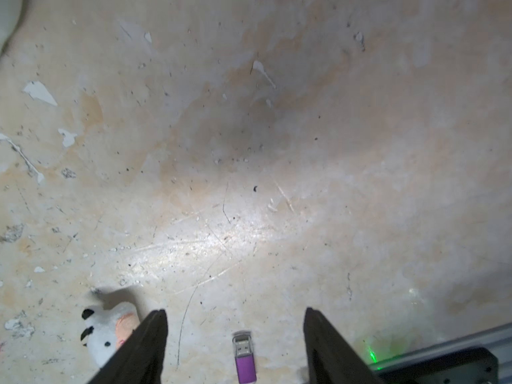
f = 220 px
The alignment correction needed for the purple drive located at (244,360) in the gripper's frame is 1.6 cm to the right and 12.7 cm down.
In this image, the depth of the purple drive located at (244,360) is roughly 20.4 cm.
